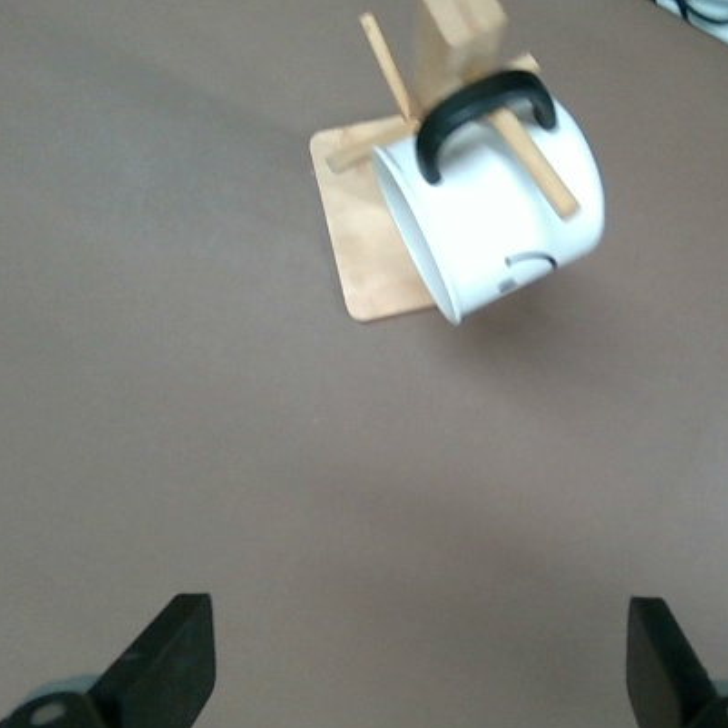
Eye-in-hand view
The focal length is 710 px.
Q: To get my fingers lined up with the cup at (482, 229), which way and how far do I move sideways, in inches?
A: It comes to 0.7 inches to the right.
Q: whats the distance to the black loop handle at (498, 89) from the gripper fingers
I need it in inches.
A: About 8.4 inches.
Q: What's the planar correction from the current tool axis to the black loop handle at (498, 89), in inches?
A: Move the gripper 0.9 inches to the right and 6.4 inches up.
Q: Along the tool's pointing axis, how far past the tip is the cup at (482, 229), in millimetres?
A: 162 millimetres or so.
